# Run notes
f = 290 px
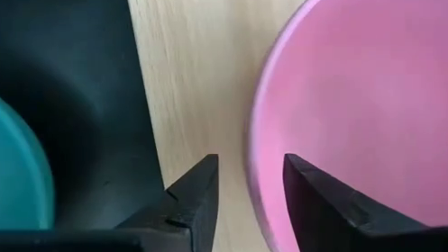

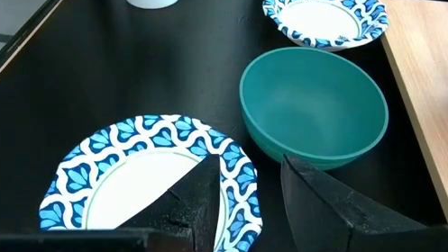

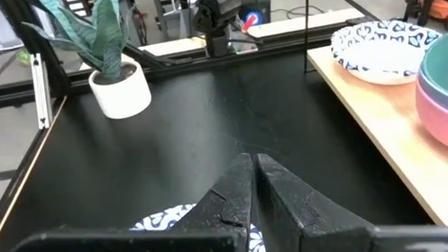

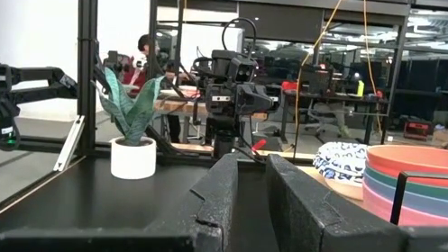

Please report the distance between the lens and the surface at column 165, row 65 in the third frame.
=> about 0.667 m
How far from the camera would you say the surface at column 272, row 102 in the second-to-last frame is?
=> about 0.538 m
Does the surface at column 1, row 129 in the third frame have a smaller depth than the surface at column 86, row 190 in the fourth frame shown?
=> nope
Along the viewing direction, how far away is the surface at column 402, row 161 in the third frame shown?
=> about 0.338 m
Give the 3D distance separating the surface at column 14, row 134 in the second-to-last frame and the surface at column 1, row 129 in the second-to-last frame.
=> about 0.169 m
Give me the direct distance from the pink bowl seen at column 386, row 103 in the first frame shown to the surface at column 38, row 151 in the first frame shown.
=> about 0.176 m
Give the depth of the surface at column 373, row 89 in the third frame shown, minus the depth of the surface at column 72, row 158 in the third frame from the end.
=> 0.182 m
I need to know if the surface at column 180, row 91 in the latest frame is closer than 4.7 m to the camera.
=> yep
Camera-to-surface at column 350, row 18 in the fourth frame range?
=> about 4.325 m
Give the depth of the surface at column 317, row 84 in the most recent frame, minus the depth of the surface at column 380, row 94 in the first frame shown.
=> 4.403 m
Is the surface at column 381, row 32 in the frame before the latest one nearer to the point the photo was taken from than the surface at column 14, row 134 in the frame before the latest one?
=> yep
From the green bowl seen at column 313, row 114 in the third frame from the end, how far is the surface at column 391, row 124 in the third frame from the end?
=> about 0.107 m
